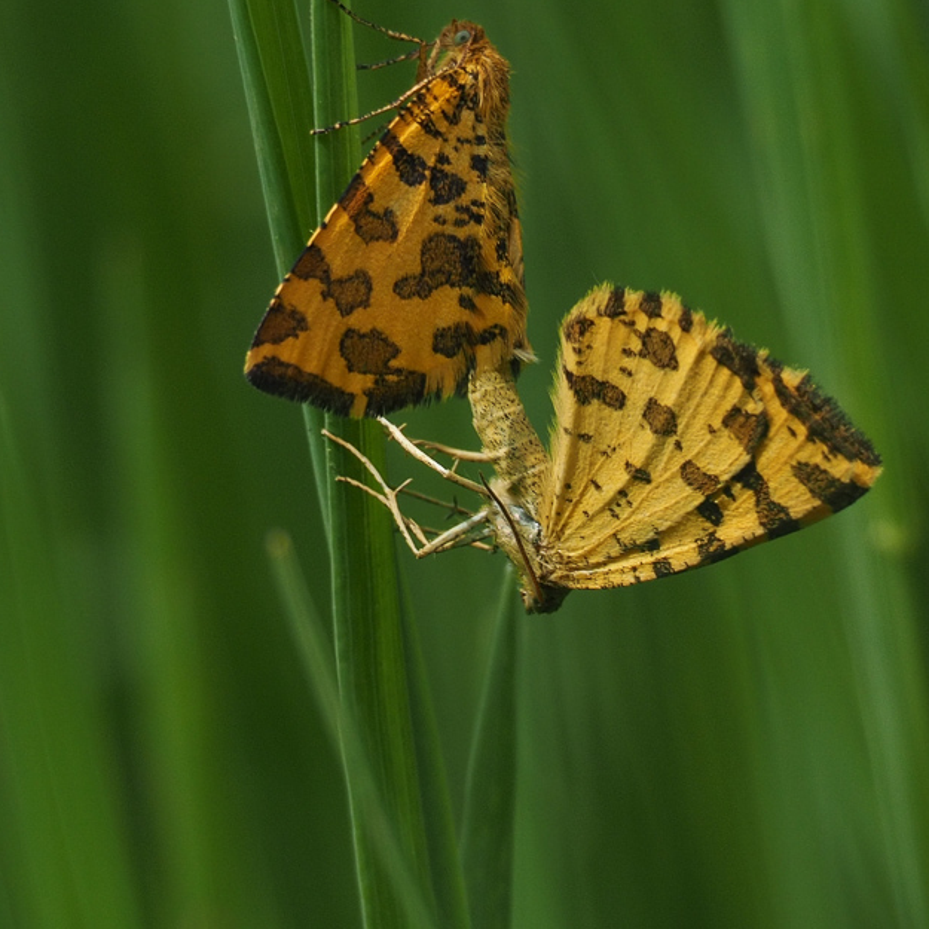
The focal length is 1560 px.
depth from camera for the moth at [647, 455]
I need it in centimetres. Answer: 5.3
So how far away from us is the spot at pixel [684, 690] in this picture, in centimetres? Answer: 6.5
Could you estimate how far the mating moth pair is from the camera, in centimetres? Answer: 5.3
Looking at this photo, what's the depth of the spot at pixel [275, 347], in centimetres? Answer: 4.7
